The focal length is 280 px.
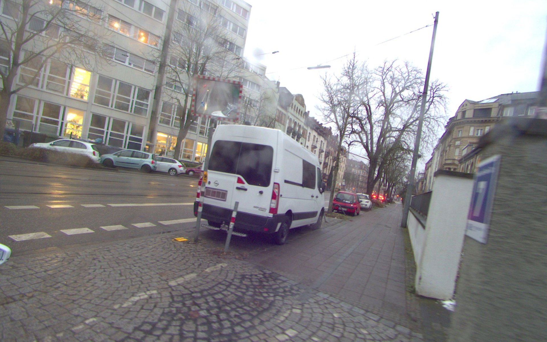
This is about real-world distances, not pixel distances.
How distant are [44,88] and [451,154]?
188 ft

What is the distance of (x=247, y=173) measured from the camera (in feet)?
19.2

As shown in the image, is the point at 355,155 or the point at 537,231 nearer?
the point at 537,231

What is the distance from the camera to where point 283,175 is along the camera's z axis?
588 centimetres

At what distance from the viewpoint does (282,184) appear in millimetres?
5837

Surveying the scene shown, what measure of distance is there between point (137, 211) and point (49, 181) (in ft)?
14.5

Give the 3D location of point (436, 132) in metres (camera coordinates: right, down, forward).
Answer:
(16.89, -4.61, 29.34)

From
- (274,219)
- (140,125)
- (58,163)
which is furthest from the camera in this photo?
(140,125)

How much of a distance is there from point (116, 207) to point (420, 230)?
7.86 metres

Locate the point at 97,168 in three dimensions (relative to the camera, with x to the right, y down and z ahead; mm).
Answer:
(-10860, -589, 17168)

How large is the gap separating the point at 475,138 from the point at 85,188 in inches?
2124

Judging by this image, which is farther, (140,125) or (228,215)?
(140,125)

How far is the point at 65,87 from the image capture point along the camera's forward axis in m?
26.1

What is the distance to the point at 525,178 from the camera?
5.01 feet

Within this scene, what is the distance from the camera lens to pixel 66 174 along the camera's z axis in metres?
11.9

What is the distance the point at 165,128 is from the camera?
35.7m

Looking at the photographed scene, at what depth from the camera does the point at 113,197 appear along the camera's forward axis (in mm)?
8695

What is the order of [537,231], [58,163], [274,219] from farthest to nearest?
1. [58,163]
2. [274,219]
3. [537,231]

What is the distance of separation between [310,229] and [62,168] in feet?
42.5

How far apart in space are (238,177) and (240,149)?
1.86 ft

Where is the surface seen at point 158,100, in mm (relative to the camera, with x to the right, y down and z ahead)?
(-14507, -9447, 35221)

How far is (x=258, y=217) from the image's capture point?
18.9ft

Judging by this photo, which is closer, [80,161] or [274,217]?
[274,217]
